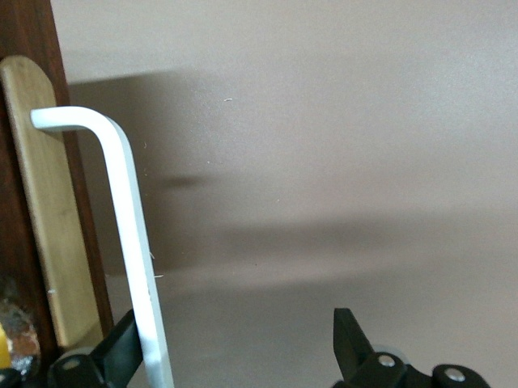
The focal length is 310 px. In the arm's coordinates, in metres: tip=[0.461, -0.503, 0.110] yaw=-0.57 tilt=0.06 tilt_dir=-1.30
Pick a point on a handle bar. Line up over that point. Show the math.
Handle bar: pixel (129, 235)
Spot straight below the gripper: (244, 250)
Error right in the image ≈ -0.043 m
Error up in the image ≈ 0.052 m
Image right, in the arm's axes = (cos(yaw), sin(yaw)) = (cos(-0.57), sin(-0.57)) = (0.842, -0.540)
Image up, in the arm's axes = (-sin(yaw), cos(yaw)) = (0.540, 0.842)
Move = error right * image right + error up * image up = -0.043 * (0.842, -0.540) + 0.052 * (0.540, 0.842) = (-0.008, 0.067) m
New position = tip + move = (0.461, -0.503) + (-0.008, 0.067) = (0.453, -0.436) m
Distance to move = sqrt((-0.008)^2 + 0.067^2) = 0.067 m
Already lined up (within 0.02 m)? 0.067 >= 0.02, so no
